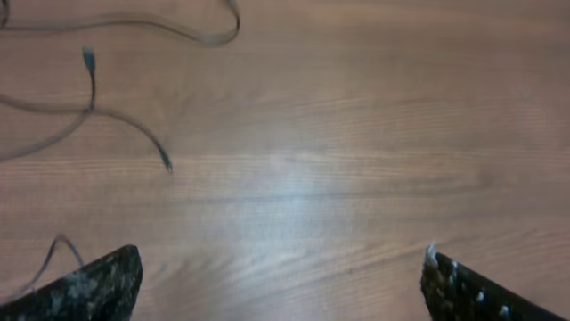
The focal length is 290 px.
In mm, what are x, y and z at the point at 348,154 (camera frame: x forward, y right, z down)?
(521, 113, -11)

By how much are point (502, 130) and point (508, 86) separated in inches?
5.01

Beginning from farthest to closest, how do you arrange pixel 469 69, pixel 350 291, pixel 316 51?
pixel 469 69, pixel 316 51, pixel 350 291

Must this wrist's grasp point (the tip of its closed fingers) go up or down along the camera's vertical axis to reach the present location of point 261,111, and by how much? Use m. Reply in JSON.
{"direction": "up", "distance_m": 0.122}

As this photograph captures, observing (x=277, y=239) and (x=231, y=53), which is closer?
(x=277, y=239)

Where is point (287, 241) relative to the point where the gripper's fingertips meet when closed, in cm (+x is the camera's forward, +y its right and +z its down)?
(35.6, 0.3, 9.1)

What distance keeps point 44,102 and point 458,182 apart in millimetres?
727

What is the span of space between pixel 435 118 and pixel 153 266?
0.57 meters

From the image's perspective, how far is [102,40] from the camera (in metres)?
0.51

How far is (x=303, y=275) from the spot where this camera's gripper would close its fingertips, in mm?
372

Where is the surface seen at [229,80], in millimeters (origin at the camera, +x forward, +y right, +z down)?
(529, -104, -147)

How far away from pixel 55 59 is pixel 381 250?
633mm

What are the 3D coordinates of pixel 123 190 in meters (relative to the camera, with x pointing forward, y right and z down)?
(0.434, -0.245, 0.044)

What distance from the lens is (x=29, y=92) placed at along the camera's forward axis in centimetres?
45.9

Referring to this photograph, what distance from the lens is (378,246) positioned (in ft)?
1.56

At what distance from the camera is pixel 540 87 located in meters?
0.67

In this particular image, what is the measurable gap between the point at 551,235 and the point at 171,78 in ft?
2.49

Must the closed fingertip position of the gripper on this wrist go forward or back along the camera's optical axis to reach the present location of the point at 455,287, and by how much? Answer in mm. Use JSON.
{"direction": "back", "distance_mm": 17}

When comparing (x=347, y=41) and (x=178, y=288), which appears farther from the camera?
(x=347, y=41)

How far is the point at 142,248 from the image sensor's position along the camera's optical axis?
41.2cm

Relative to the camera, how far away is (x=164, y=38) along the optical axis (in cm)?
53.5

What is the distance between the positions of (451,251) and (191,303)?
0.43m

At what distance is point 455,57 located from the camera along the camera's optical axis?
0.65m

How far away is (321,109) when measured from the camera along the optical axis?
1.781ft

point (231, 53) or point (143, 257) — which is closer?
point (143, 257)

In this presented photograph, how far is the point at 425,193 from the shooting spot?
522 millimetres

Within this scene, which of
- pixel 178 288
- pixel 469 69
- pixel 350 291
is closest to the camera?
pixel 178 288
